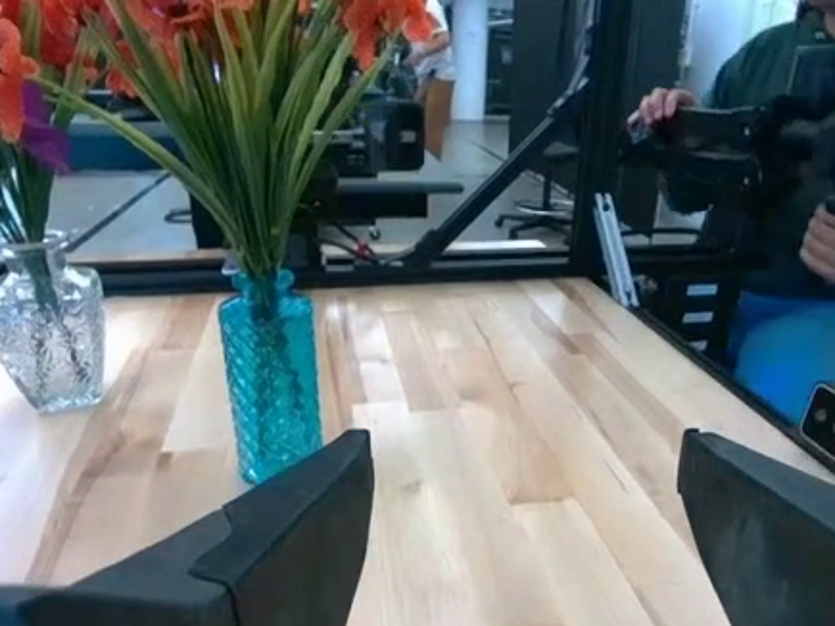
Please report the left/right offset of the blue vase from the gripper. Reply in plain English. Answer: Estimate: 13.3 centimeters to the left.
What is the depth value of the blue vase? Reply in plain English. Answer: It's 37.0 centimeters away.
